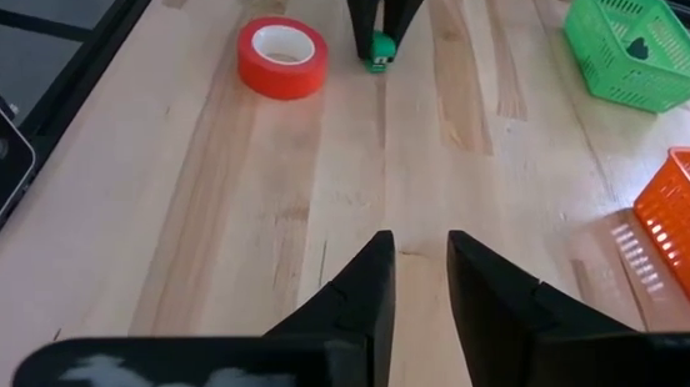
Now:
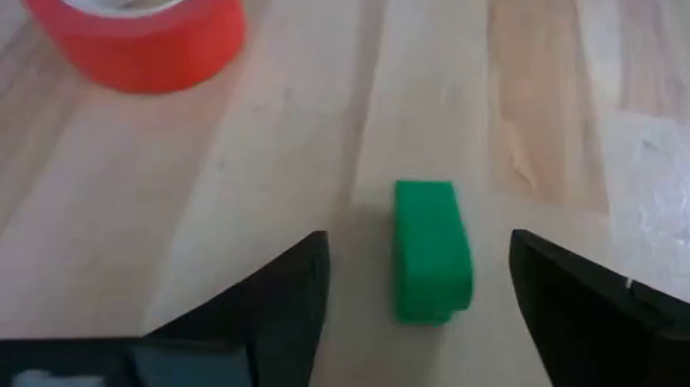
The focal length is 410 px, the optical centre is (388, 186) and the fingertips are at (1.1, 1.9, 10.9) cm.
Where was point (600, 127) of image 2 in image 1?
[488, 122]
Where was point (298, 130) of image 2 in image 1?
[356, 120]
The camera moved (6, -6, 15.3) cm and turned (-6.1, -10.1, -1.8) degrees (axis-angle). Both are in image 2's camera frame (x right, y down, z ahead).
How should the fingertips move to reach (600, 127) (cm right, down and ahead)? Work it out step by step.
Same point in image 1: (488, 122)
Lens distortion: small
Without the rotation = (488, 122) rotated by (6.1, 10.1, 1.8) degrees = (575, 75)
Shift in y = 75 − 127 = -52 px
Pixels from centre = 75 − 186 = -111 px
Depth = (focal length × move down − pixels from centre × move ahead) / shift = (410 × (-6) − (-111) × 15.3) / (-52) = (-2460 − (-1698.3)) / (-52) = -761.7 / (-52) = 14.6 cm
Right of the camera = (x − centre x) × depth / focal length = (600 − 388) × 14.6 / 410 = 7.5 cm
Down from the camera = (y − centre y) × depth / focal length = (127 − 186) × 14.6 / 410 = -2.1 cm
From the fingertips = (right, down, depth) − fingertips = (7.5, -2.1, 14.6) − (1.1, 1.9, 10.9) = (6.4, -4.0, 3.7) cm
Between the fingers? no
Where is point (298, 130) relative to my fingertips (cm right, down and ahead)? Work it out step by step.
Same point in image 1: (356, 120)
Lens distortion: small
Without the rotation = (356, 120) rotated by (6.1, 10.1, 1.8) degrees = (431, 74)
Shift in x = 431 − 298 = 133 px
Pixels from centre = 431 − 388 = 43 px
Depth = (focal length × move right − pixels from centre × move ahead) / shift = (410 × 6 − 43 × 15.3) / 133 = (2460 − 657.9) / 133 = 1802.1 / 133 = 13.5 cm
Right of the camera = (x − centre x) × depth / focal length = (298 − 388) × 13.5 / 410 = -3.0 cm
Down from the camera = (y − centre y) × depth / focal length = (130 − 186) × 13.5 / 410 = -1.8 cm
From the fingertips = (right, down, depth) − fingertips = (-3.0, -1.8, 13.5) − (1.1, 1.9, 10.9) = (-4.1, -3.7, 2.6) cm
Between the fingers? no
